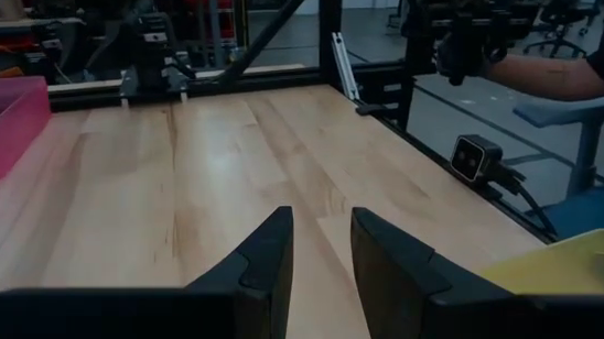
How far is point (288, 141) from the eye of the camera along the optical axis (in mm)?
534

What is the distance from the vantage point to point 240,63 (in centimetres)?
70.3

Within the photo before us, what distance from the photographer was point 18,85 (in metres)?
0.594

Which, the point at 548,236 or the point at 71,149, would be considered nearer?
the point at 548,236

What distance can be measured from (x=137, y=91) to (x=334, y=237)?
1.675 ft

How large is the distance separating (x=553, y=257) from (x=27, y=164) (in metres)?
0.593

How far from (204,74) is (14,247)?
0.540 metres

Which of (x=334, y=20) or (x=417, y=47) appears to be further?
(x=417, y=47)

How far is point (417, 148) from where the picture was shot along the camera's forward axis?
0.519m

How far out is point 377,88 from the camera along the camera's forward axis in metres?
0.810

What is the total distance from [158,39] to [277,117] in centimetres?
22.5

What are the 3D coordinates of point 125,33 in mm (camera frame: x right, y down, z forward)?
(-226, -174, 448)

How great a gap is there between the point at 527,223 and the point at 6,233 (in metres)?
0.531

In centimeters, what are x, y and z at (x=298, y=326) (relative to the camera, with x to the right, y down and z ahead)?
(-0.3, 11.7, 26.6)

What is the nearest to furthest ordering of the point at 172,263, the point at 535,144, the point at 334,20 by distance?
the point at 172,263, the point at 334,20, the point at 535,144

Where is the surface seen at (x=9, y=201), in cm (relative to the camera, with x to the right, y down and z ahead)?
(-33.3, 3.7, 39.8)

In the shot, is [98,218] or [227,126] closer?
[98,218]

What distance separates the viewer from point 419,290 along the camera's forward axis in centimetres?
6.4

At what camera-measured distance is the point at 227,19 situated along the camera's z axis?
3.367 meters

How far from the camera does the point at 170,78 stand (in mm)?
697

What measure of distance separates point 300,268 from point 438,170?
24.8 centimetres

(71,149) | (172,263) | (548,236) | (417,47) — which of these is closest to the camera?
(172,263)

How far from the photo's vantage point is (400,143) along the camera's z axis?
20.81 inches
